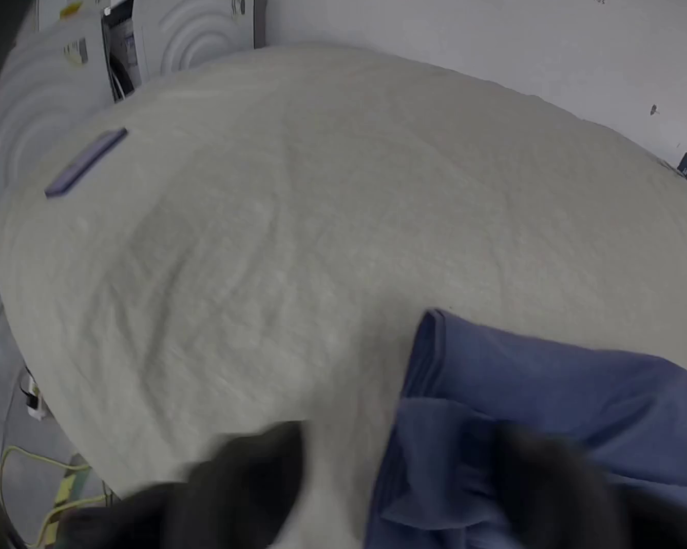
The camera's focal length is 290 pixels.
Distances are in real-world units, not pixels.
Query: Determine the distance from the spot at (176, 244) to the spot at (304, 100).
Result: ~31.5 cm
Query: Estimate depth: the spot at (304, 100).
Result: ~40.2 cm
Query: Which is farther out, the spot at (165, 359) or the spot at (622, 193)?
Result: The spot at (622, 193)
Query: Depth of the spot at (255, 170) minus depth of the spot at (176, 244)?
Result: ~6.1 cm
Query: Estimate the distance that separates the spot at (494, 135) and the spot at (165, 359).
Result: ~46.4 cm
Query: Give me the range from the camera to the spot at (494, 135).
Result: ~36.0 cm
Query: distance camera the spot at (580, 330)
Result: ~16.4 cm
